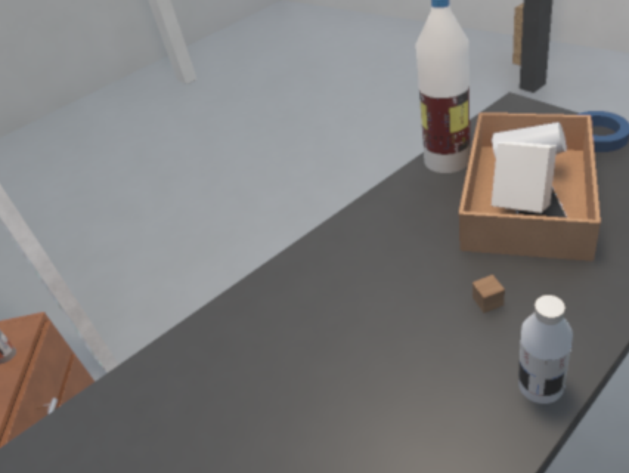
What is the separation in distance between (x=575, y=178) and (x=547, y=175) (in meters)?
0.17

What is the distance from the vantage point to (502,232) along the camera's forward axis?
2.652 ft

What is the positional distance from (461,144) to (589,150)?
0.725 ft

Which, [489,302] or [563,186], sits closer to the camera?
[489,302]

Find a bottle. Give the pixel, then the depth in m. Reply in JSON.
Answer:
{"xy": [545, 352], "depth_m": 0.582}

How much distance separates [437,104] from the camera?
0.93 meters

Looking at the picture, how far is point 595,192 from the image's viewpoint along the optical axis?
0.79 metres

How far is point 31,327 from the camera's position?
135.6 centimetres

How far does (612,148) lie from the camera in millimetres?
970

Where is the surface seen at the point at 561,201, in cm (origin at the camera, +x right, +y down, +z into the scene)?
(41.7, -5.8, 89.3)

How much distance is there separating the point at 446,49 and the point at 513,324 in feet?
1.45

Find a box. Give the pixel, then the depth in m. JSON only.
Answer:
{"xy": [523, 176], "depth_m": 0.807}

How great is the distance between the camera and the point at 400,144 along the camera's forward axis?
2799 millimetres

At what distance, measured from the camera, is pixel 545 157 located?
0.79 meters

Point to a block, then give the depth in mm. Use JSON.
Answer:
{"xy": [487, 293], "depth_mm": 742}

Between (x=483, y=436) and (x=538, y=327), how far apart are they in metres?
0.15

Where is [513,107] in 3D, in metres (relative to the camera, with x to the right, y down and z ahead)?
(0.429, -0.278, 1.151)

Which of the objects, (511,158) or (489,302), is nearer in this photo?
(489,302)

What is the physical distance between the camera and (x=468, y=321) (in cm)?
75.5
